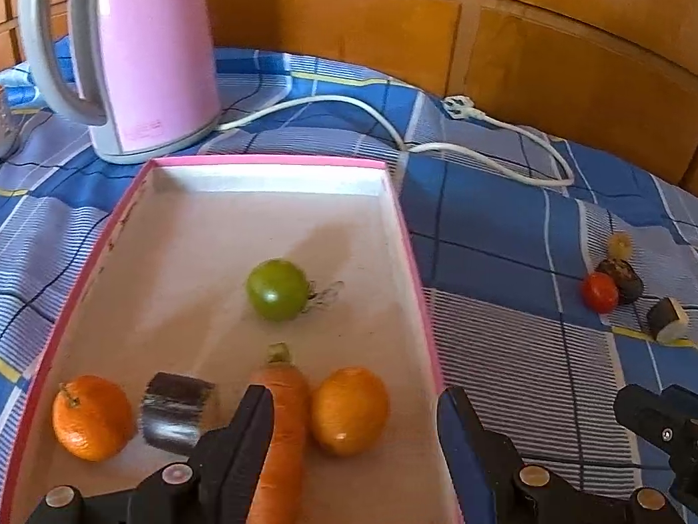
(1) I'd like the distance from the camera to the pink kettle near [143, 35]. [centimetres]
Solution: It's about 26.0 centimetres away.
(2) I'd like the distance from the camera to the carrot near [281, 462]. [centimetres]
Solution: It's about 14.4 centimetres away.
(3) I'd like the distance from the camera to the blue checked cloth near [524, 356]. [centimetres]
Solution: It's about 23.0 centimetres away.
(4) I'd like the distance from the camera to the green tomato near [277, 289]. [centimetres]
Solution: It's about 20.7 centimetres away.
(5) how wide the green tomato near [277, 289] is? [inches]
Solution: Something like 1.2 inches.
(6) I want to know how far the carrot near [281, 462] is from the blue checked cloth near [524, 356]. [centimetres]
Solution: I get 15.8 centimetres.
